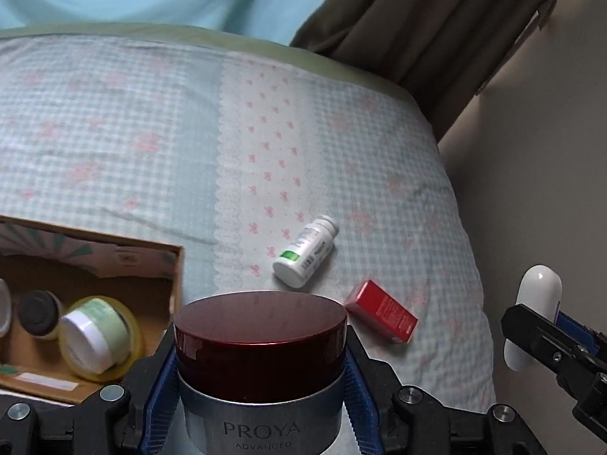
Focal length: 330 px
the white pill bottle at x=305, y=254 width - 4 centimeters
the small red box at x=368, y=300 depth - 42 centimeters
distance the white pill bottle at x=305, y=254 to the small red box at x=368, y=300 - 11 centimeters
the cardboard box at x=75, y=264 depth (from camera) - 35 centimeters
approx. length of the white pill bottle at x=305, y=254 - 11 centimeters
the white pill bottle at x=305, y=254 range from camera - 41 centimeters
